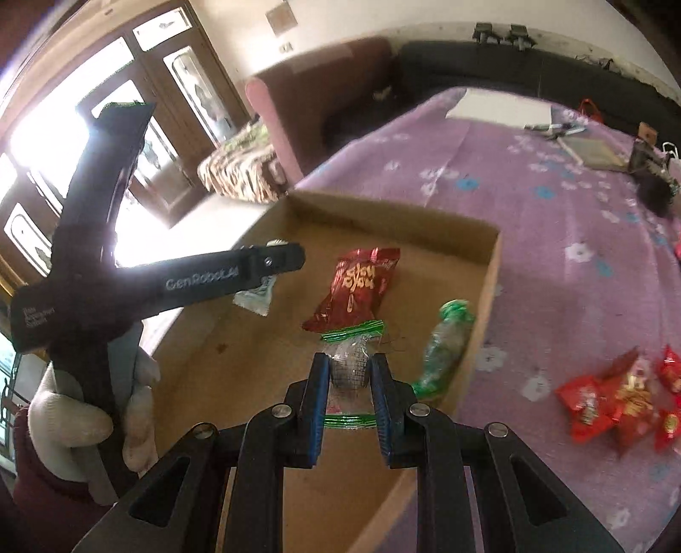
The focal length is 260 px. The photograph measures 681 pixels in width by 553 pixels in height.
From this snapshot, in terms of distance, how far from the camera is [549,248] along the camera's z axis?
0.169 metres

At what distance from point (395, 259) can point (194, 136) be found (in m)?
3.034

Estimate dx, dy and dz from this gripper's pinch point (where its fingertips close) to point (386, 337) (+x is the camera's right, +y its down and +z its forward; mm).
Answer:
(25, -7, 40)

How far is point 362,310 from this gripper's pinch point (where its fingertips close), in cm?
4.8

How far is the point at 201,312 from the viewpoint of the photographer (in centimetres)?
20.6

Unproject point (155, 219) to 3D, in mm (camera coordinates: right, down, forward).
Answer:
(-2064, -783, 2208)

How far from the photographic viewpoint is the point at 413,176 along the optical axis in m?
0.263

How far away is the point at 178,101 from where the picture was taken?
173.2 cm

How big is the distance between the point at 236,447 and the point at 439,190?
0.862ft

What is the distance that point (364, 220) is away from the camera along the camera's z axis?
0.218 m

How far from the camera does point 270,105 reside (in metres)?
0.930

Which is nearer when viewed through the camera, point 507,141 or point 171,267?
point 171,267

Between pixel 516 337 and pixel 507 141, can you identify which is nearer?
pixel 516 337

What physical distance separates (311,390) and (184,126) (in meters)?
3.085

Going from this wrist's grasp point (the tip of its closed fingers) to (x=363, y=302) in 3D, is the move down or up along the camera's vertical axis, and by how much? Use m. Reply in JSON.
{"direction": "up", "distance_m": 0.030}

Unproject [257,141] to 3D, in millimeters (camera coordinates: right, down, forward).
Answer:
(-689, -1162, 1705)

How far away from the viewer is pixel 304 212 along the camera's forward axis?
256 mm

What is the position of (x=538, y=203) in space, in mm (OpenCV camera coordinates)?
(188, -87, 197)

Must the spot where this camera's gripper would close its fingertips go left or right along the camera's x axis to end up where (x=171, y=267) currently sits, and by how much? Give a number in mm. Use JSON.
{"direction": "left", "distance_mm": 61}

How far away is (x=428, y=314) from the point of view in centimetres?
17.0

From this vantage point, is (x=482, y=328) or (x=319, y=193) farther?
(x=319, y=193)

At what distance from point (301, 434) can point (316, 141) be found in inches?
54.19

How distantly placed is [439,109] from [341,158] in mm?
238

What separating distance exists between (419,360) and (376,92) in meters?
1.564

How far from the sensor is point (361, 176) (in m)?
0.287

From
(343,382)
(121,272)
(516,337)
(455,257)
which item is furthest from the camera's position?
(455,257)

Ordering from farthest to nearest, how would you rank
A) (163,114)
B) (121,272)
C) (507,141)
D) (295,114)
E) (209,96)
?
1. (209,96)
2. (163,114)
3. (295,114)
4. (507,141)
5. (121,272)
